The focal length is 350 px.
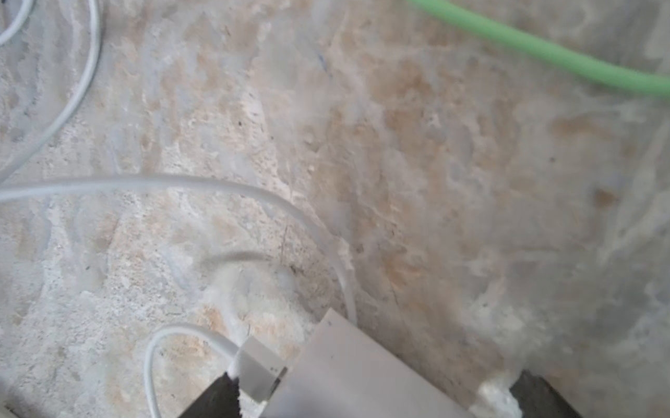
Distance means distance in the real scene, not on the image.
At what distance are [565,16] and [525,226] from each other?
0.046 m

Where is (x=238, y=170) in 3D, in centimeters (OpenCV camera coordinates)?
(-3.1, -1.2, 12.1)

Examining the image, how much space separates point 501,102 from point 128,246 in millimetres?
149

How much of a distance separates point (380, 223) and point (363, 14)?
0.178 feet

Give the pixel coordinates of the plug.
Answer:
(355, 413)

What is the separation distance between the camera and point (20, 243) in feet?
0.622

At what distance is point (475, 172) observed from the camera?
0.286 ft

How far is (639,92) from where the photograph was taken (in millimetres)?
67

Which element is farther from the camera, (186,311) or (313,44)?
(186,311)

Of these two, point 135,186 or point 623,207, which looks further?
point 135,186

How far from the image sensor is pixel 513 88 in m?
0.079

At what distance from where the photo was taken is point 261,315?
13.0 cm

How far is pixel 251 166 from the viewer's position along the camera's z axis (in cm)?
11.9

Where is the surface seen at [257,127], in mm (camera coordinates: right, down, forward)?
(-24, -24, 115)

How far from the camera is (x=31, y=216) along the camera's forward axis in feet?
0.593

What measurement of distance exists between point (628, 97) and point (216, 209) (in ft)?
0.405

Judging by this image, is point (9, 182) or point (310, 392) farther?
point (9, 182)

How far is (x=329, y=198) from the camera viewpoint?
4.26 inches
